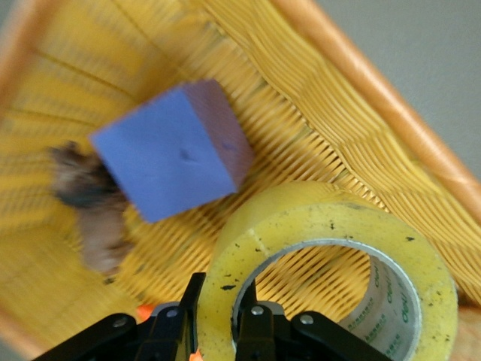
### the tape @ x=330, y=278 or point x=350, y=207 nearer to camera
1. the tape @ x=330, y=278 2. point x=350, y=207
2

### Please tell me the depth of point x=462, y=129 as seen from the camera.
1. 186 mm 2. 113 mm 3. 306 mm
1

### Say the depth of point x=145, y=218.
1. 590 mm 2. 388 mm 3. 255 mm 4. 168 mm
4

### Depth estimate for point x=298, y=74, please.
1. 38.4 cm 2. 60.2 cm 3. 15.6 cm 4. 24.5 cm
3

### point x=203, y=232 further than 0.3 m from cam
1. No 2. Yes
1

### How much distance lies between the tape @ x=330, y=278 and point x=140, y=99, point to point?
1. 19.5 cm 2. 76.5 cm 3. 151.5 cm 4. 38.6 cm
1

